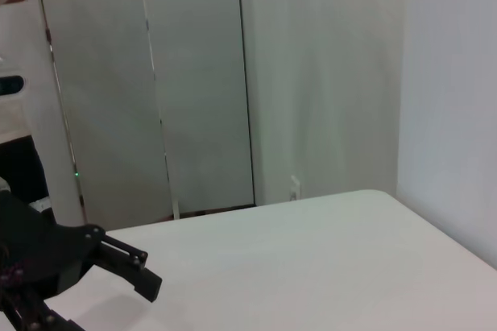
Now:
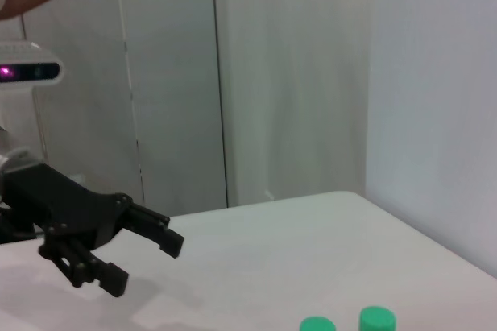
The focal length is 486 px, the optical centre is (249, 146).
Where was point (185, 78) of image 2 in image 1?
[209, 57]
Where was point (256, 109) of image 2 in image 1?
[281, 90]
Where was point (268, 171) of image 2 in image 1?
[294, 156]
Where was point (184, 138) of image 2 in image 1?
[208, 118]
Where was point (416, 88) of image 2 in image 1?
[458, 77]
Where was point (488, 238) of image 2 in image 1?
out of view
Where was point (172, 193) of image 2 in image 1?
[197, 175]
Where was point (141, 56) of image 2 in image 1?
[163, 34]
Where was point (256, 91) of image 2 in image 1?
[281, 71]
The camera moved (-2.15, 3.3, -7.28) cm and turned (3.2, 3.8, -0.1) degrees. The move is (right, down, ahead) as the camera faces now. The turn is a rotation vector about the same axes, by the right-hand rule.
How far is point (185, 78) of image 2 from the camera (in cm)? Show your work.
In image 1: (209, 57)
Lens distortion: small
With the camera's turn undone = (209, 57) rotated by (-3.2, -3.8, 0.1) degrees = (177, 84)
Parallax in x = 177 - 185 = -8 px, too small to triangulate
Depth ≈ 196.9 cm
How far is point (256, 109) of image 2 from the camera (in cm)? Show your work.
In image 1: (281, 90)
Lens distortion: small
With the camera's turn undone = (281, 90) rotated by (-3.2, -3.8, 0.1) degrees = (249, 117)
Parallax in y = 117 - 109 = 8 px, too small to triangulate
Depth ≈ 156.9 cm
